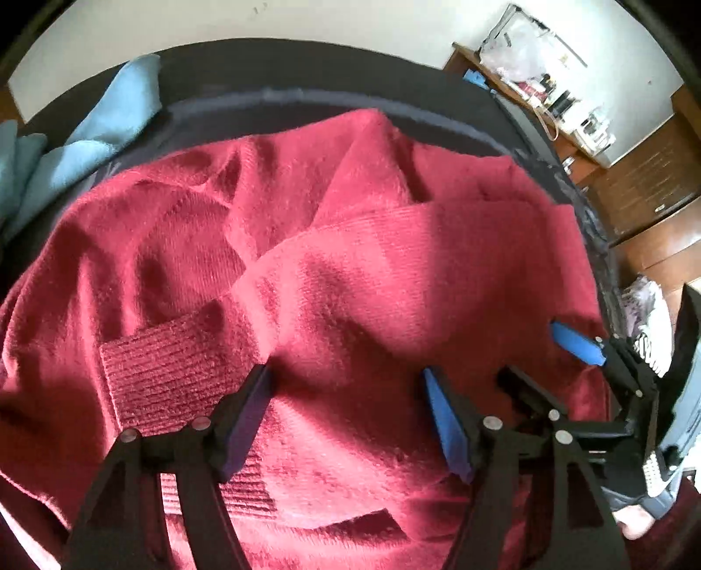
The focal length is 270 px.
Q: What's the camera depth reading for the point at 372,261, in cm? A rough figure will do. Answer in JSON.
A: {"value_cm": 12}
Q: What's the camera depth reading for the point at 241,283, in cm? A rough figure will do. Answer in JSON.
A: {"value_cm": 12}
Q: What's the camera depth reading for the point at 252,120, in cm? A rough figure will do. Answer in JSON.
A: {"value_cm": 16}
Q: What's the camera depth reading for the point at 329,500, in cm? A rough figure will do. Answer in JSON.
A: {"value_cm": 9}
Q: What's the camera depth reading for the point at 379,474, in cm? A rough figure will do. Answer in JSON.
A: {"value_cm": 9}
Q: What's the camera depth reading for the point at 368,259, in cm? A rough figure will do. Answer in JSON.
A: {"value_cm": 12}
